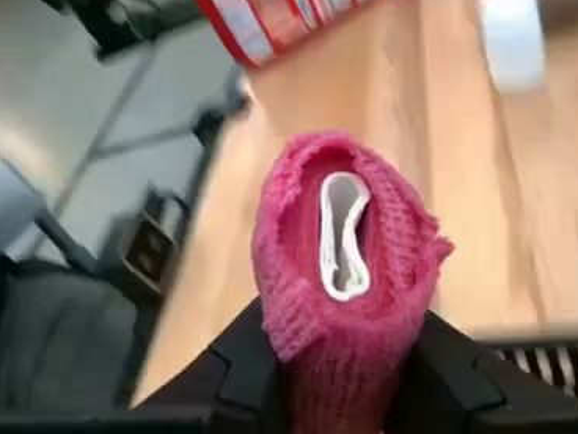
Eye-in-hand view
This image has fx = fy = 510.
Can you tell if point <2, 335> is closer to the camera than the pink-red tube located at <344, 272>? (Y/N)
N.
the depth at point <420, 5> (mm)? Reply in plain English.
The z-distance from the camera to point <420, 5> is 470 mm.
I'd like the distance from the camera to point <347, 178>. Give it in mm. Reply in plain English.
Point <347, 178> sits 83 mm from the camera.
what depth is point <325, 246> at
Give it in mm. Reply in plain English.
The distance from the camera to point <325, 246> is 76 mm.
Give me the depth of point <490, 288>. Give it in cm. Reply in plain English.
Point <490, 288> appears at a camera distance of 25.8 cm.
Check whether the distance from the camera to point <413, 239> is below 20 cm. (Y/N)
Y.
